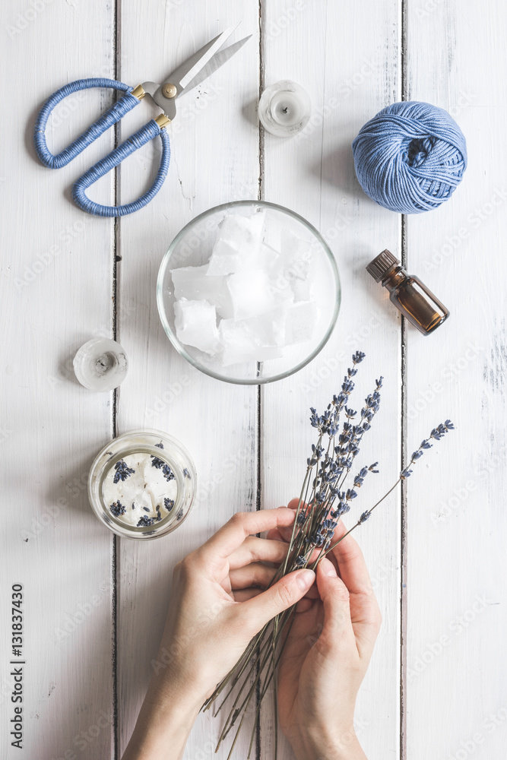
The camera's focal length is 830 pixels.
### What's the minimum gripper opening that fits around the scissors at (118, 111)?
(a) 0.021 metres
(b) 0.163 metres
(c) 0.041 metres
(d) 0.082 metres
d

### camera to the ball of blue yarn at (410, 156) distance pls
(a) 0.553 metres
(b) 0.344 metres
a

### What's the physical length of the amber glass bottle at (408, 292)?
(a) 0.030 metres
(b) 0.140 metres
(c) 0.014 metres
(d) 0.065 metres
d

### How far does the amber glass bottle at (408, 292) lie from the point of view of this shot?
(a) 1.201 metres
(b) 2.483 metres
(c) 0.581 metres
c

